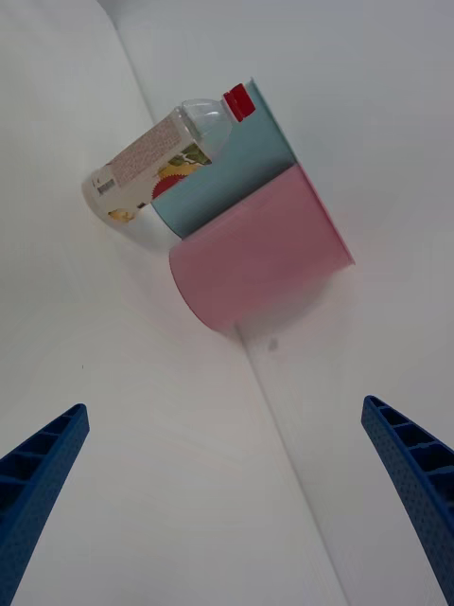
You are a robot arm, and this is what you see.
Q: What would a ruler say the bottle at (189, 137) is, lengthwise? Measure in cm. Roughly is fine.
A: Somewhere around 20 cm.
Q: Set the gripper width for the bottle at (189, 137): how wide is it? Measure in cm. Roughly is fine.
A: That'd be about 6 cm.
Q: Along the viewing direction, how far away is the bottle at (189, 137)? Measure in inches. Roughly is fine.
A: Around 15 in.
